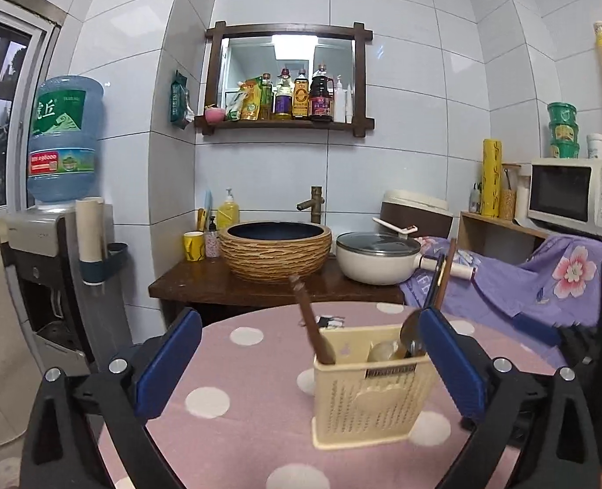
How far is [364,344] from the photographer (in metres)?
0.301

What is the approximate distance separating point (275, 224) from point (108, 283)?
681 millimetres

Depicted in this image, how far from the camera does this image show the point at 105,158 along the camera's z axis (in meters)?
0.706

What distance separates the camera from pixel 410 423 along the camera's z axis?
267 mm

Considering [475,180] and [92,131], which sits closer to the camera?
[92,131]

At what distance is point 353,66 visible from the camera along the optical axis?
1.012 metres

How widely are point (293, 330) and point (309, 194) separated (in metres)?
0.712

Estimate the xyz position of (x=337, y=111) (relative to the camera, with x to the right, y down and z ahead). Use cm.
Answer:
(14.4, -53.6, 99.3)

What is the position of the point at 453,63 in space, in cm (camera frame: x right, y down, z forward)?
(78.7, -92.4, 99.5)

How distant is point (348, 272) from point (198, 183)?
2.504ft

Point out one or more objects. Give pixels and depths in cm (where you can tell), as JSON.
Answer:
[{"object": "water dispenser", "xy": [59, 232]}, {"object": "round pink polka-dot table", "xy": [231, 429], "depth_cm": 29.8}, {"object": "cream perforated utensil holder", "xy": [371, 394], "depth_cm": 24.3}, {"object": "microwave", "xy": [577, 197]}]

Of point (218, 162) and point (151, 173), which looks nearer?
point (151, 173)

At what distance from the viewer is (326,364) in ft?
0.781

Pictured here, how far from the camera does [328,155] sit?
3.662 feet

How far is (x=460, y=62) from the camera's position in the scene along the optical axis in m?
0.992

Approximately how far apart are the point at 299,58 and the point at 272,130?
0.370m

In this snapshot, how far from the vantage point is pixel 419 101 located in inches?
41.49

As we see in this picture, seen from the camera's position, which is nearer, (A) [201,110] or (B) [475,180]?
(A) [201,110]
